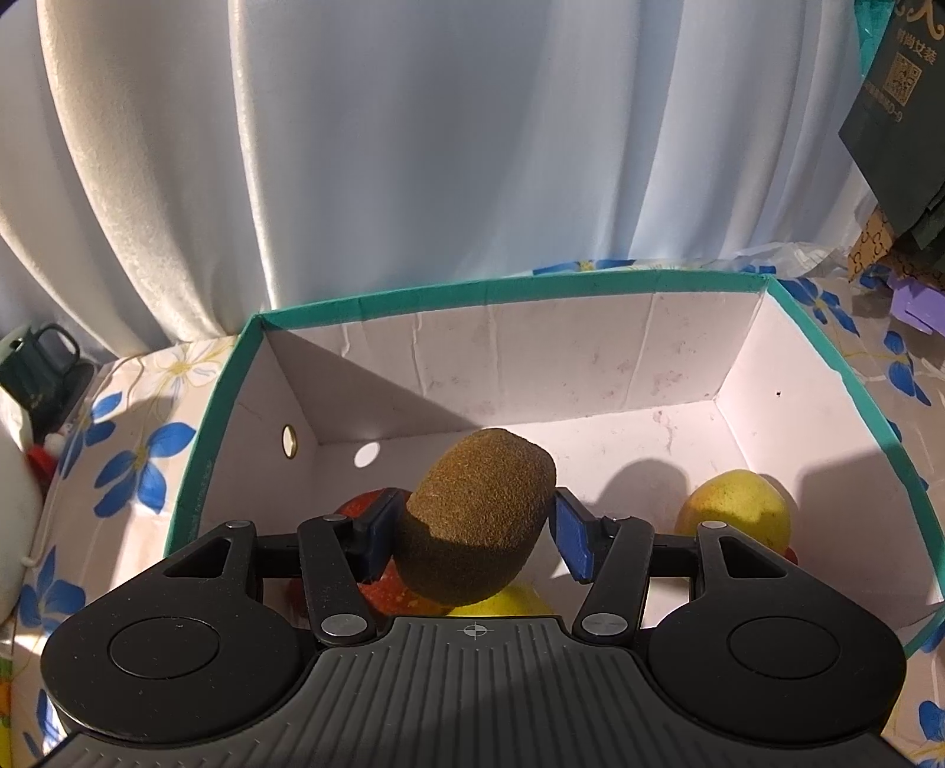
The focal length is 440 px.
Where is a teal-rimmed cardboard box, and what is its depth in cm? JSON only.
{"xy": [520, 287], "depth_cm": 20.6}
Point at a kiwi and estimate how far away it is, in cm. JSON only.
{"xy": [478, 514], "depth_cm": 12.3}
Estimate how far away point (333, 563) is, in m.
0.080
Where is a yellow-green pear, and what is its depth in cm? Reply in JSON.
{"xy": [736, 507], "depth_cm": 16.9}
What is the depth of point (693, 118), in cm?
29.9
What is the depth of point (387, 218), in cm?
32.6
